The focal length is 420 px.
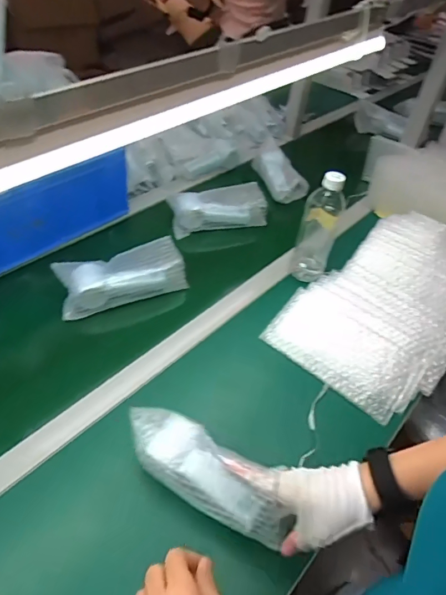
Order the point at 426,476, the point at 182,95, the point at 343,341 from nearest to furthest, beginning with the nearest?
the point at 182,95
the point at 426,476
the point at 343,341

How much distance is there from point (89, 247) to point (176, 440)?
494 mm

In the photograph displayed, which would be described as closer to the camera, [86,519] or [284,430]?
[86,519]

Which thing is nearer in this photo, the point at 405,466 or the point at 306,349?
the point at 405,466

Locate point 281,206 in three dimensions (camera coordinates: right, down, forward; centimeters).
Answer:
(14.0, -22.2, 97.5)

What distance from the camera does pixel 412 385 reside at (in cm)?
65.2

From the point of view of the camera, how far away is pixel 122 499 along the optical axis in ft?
1.835

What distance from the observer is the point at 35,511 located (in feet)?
1.751

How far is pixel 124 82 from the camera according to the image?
30.6 cm

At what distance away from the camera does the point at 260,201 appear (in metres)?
0.879

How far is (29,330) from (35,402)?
0.478 feet

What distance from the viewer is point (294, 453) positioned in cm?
59.3

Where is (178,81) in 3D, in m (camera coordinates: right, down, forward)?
(-0.039, -0.189, 0.344)

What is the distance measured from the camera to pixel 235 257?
0.965 meters

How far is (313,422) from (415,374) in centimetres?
18.1

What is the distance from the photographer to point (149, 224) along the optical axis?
0.899 meters

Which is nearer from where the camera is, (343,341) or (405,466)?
(405,466)

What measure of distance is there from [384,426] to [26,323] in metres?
0.691

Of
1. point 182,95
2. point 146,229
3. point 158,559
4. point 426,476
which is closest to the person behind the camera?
point 182,95

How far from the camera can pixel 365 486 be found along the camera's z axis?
436 millimetres

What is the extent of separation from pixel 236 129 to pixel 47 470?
2.884ft

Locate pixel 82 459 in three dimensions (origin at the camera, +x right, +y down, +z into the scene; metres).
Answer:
(-0.184, 0.207, 0.573)

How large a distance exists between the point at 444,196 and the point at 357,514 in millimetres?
672
